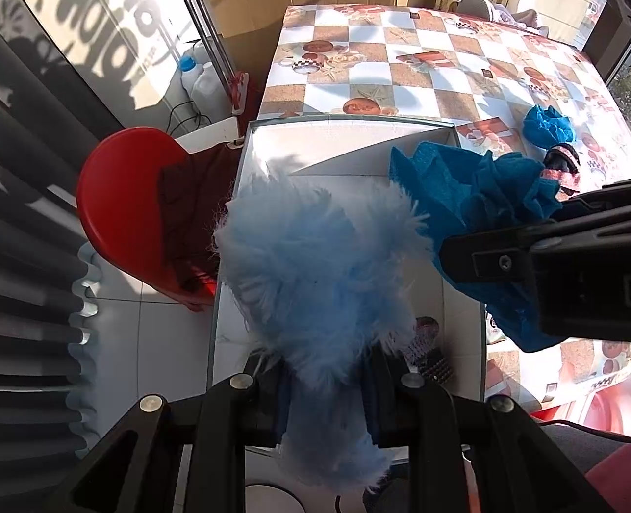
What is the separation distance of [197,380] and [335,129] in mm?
849

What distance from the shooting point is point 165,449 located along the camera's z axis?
5.7 centimetres

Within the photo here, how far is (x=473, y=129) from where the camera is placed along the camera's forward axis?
1.198 feet

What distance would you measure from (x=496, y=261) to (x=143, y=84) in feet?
3.753

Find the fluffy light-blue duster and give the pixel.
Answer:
(318, 267)

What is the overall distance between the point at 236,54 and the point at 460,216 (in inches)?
46.41

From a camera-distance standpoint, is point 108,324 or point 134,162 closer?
point 134,162

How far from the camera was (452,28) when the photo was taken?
0.437m

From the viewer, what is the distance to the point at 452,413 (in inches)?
2.39

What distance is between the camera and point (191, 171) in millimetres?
636

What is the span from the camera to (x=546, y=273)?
0.142 feet

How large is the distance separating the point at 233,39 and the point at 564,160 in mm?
1085

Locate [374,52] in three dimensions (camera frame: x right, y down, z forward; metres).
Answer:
(0.099, -0.352, 0.428)

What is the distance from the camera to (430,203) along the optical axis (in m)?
0.116

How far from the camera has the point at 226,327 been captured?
0.232 metres

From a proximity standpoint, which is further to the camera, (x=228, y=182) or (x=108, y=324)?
(x=108, y=324)

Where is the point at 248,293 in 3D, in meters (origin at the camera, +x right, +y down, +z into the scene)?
(-0.017, 0.009, 0.074)

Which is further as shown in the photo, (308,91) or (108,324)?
(108,324)
